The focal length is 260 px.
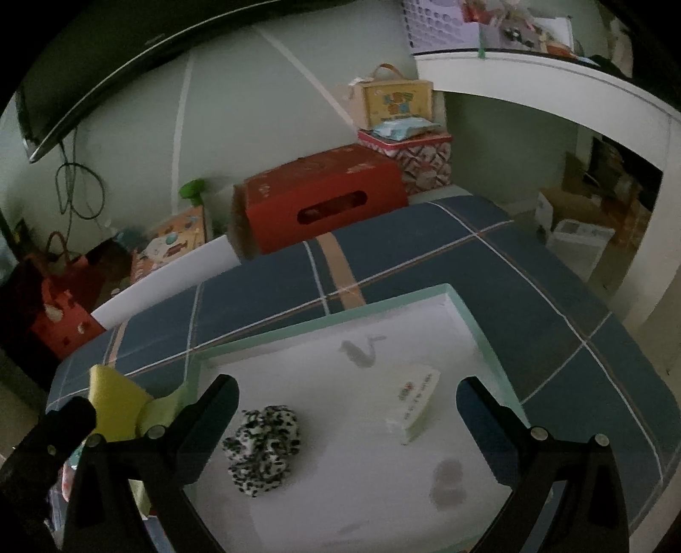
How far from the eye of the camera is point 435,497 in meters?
0.153

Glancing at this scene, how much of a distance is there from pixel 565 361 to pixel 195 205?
2.658 ft

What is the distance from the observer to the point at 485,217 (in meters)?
0.367

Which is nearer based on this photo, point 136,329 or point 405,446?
point 405,446

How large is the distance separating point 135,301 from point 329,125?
2.141 feet

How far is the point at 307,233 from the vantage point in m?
0.506

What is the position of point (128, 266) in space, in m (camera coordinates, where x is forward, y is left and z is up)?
(0.553, 0.609, 0.094)

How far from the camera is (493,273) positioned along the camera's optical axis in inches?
11.25

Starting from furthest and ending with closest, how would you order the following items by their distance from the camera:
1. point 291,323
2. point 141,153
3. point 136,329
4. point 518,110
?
point 518,110 → point 141,153 → point 136,329 → point 291,323

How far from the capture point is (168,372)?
28.7cm

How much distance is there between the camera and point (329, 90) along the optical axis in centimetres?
53.6

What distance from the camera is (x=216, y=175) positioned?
0.600 meters

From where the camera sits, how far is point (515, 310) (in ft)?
0.801

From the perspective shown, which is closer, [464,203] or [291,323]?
[291,323]

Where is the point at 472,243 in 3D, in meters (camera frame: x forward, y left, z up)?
(0.328, -0.179, 0.078)

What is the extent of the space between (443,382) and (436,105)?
0.708 m

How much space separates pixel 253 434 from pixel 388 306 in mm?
173

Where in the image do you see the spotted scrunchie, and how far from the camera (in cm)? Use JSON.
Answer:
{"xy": [263, 450], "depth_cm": 17.8}

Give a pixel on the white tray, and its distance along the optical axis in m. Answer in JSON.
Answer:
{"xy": [468, 317], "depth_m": 0.229}
